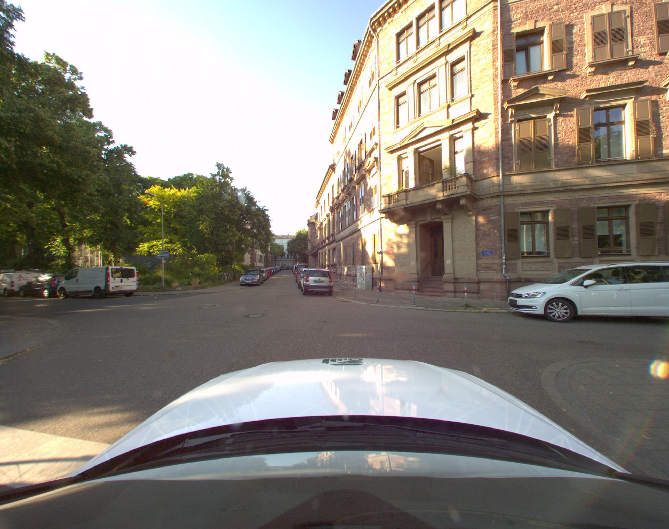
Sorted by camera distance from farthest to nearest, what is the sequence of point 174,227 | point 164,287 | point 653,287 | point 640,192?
1. point 174,227
2. point 164,287
3. point 640,192
4. point 653,287

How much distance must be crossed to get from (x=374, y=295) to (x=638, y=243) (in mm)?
10922

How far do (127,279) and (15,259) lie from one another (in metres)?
24.9

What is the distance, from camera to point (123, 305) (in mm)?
11755

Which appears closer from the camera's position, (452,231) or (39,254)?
(452,231)

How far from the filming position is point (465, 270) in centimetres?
1191

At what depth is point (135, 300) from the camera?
46.5ft

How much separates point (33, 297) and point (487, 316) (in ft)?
94.4

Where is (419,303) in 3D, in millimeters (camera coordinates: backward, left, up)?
(-10874, -3480, -1745)

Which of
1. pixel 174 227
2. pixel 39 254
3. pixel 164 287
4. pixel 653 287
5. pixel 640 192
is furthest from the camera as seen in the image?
pixel 174 227

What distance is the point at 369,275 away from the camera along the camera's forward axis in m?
17.1

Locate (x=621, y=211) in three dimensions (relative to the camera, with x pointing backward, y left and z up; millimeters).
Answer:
(-10459, -11776, 2102)

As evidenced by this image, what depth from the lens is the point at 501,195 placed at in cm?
1092

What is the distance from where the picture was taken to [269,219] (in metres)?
31.8

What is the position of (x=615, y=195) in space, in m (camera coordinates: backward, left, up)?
(-9.96, -11.01, 2.65)

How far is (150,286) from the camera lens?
1902 centimetres

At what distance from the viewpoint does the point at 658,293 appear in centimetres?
650

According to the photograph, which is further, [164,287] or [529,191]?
[164,287]

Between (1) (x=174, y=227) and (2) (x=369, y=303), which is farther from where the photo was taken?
(1) (x=174, y=227)

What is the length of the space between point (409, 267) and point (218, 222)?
77.3ft

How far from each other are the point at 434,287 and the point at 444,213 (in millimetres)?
3850

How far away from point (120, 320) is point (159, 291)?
460 inches

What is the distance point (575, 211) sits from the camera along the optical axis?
33.8 ft
